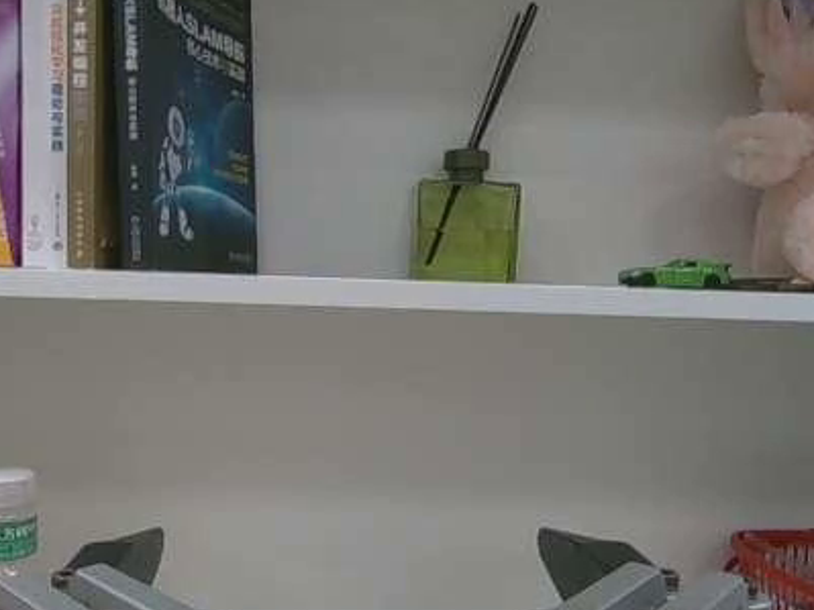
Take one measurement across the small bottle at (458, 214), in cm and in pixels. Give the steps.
Actual span: about 9.0 cm
Edges: (417, 212), (519, 217)
Apparent span = sqrt((519 - 417)^2 + (217 - 212)^2) = 102 px
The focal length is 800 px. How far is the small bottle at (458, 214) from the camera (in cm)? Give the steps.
Depth = focal length * actual span / apparent span = 800 * 9.0 / 102 = 70.6 cm
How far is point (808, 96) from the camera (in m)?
0.663
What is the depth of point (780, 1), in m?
0.688
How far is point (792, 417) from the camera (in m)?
0.774
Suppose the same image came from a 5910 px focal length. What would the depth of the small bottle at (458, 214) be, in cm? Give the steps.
Depth = focal length * actual span / apparent span = 5910 * 9.0 / 102 = 521.5 cm
